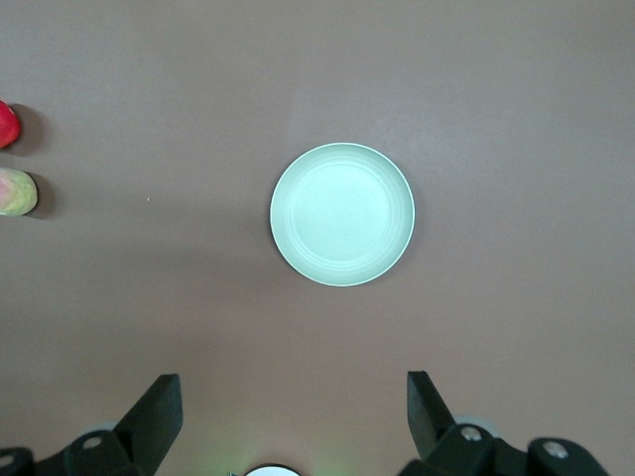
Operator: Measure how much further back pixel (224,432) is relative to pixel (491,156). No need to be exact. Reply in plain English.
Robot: The difference in camera distance, pixel (224,432) minus pixel (491,156), is 9 centimeters.
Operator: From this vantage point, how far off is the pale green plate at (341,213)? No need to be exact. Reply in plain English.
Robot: Measured from the camera, the pale green plate at (341,213) is 61 centimeters away.
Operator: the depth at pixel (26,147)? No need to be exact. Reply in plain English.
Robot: Measured from the camera, pixel (26,147) is 62 centimeters away.
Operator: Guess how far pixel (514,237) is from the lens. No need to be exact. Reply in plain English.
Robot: The distance between the lens and pixel (514,237) is 62 centimeters.
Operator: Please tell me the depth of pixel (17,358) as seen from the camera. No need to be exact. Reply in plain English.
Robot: The camera is separated from pixel (17,358) by 68 centimeters.
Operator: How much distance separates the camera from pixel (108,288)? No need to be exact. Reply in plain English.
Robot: The camera is separated from pixel (108,288) by 65 centimeters.
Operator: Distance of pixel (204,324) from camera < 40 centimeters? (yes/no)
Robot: No.
